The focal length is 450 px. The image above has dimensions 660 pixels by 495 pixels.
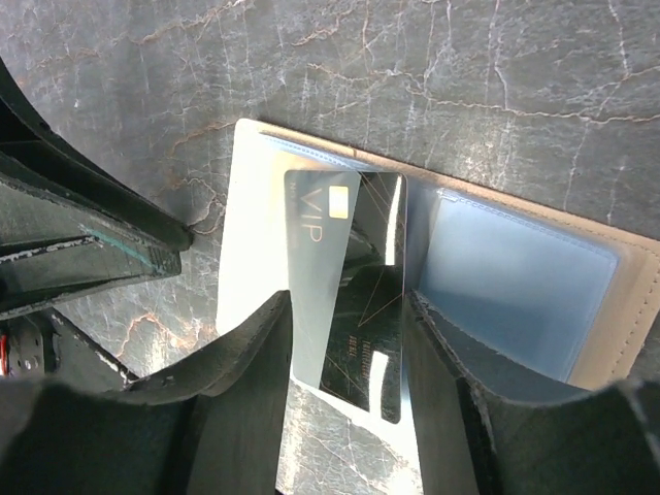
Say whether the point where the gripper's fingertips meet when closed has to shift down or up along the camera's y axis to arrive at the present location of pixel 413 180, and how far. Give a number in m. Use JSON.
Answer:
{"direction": "up", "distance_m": 0.040}

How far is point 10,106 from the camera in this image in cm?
20.2

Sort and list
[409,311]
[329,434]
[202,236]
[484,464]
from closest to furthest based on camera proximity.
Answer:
[484,464]
[409,311]
[329,434]
[202,236]

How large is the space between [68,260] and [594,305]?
7.74 inches

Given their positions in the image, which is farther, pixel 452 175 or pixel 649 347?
pixel 452 175

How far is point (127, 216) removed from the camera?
213mm

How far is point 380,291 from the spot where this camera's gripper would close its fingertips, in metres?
0.011

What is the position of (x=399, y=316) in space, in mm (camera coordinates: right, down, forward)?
(24, 23, 149)

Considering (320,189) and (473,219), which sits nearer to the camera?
(473,219)

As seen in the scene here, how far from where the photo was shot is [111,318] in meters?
0.302

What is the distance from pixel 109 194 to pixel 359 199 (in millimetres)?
129

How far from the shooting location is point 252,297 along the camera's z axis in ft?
0.687

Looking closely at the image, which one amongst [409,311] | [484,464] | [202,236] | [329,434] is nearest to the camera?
[484,464]

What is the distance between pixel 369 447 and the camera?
0.180m

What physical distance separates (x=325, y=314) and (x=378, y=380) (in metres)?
0.031

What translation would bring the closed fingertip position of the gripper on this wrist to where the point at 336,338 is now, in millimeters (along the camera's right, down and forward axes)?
(-3, 16, 14)

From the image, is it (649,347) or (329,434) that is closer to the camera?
(649,347)

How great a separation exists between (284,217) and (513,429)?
0.487 ft

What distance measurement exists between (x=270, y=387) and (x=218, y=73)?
15.0cm

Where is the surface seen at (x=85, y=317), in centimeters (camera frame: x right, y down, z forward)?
(-17.6, 5.0, 32.8)

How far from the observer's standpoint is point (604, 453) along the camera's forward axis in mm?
36

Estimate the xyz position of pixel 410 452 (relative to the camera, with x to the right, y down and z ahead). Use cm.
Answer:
(3.0, 7.6, 16.4)

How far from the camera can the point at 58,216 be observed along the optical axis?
182 mm

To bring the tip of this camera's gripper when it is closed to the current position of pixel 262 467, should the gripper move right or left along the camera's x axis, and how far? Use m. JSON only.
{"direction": "left", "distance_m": 0.021}

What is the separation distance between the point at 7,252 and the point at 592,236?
0.211 metres

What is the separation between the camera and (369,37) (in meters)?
0.152

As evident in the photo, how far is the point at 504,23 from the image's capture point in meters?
0.124
